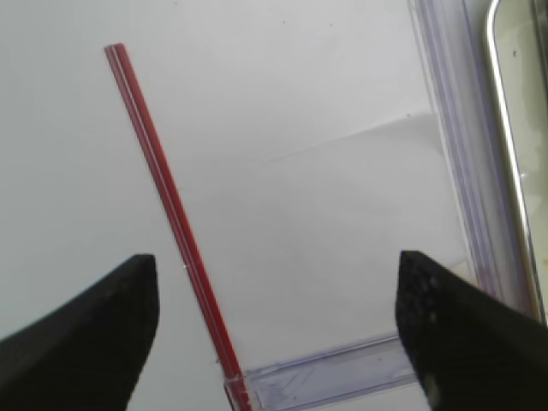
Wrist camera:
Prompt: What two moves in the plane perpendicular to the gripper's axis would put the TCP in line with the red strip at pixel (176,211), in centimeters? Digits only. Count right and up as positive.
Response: (-5.8, -3.5)

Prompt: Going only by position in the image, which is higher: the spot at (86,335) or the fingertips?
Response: the fingertips

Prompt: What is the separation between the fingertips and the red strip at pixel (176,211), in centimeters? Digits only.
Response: 14.1

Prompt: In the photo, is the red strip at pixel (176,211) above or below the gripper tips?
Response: above

